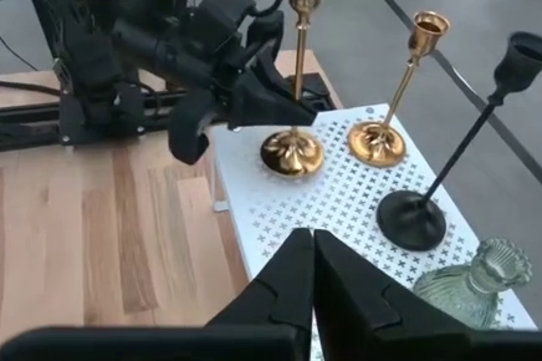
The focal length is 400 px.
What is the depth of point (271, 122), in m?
0.38
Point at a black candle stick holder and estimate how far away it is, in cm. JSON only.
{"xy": [410, 217], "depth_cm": 38.3}
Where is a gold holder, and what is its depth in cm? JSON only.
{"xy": [377, 143], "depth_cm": 45.0}
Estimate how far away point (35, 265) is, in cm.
48.8
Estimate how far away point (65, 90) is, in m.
0.63
